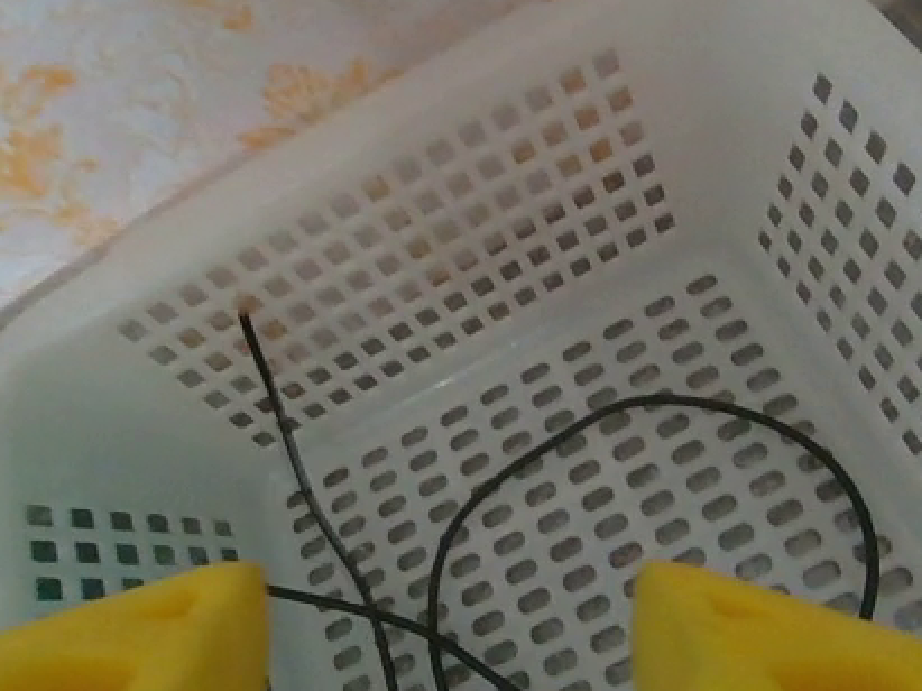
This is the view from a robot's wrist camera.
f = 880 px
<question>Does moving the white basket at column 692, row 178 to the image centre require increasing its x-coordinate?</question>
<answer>no</answer>
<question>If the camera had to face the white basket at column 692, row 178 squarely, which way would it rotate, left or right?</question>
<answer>right</answer>
